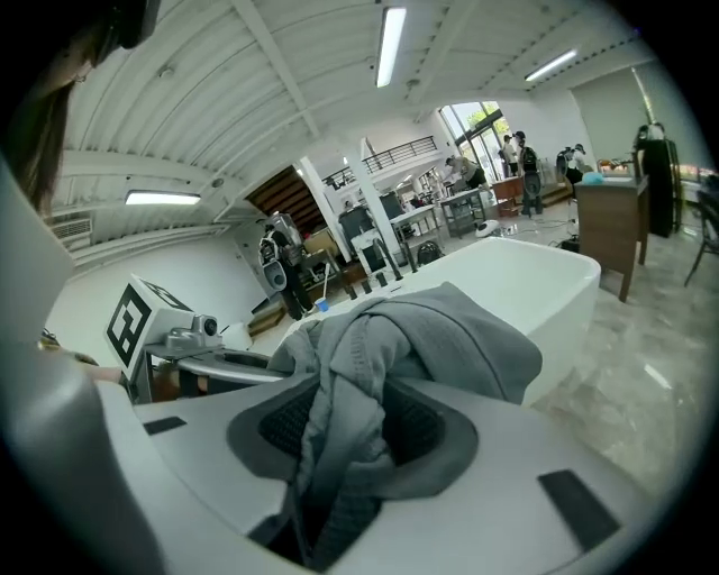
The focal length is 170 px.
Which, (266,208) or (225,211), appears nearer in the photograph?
(225,211)

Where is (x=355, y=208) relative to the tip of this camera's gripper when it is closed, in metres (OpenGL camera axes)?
(-0.011, 1.618, -2.900)

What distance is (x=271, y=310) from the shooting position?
348.6cm

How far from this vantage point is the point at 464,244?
2450mm

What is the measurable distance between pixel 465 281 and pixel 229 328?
355.5cm

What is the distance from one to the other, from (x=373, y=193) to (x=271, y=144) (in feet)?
6.17

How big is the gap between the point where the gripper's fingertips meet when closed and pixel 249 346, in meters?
3.36

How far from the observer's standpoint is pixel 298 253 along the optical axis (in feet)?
10.83

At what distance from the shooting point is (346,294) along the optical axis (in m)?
2.84

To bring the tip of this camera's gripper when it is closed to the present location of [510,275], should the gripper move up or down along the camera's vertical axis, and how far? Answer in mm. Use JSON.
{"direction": "up", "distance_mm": 137}

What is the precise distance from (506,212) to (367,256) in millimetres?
3028

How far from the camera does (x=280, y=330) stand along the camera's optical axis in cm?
277.0

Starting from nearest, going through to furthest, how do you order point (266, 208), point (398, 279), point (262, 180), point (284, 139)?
point (398, 279), point (284, 139), point (262, 180), point (266, 208)

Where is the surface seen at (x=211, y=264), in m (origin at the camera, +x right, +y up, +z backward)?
(-3.142, 0.584, -3.009)

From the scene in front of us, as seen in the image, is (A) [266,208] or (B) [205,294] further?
(A) [266,208]

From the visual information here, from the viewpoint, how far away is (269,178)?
2639mm

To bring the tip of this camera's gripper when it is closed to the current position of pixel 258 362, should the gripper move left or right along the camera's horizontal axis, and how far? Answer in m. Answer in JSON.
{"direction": "left", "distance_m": 0.100}

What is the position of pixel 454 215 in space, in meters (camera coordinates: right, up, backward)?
(1.707, 1.331, -2.576)

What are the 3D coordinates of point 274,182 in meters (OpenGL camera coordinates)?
(-1.692, 2.255, -2.962)

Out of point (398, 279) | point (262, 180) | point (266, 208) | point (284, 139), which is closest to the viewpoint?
point (398, 279)

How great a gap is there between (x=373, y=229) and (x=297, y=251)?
1653mm

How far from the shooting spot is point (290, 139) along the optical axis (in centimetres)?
215.4

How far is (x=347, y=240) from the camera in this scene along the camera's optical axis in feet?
10.85

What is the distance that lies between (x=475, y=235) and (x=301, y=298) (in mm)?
2936

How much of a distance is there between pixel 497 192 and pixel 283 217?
4344 millimetres

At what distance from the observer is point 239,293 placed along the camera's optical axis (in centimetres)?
356.0
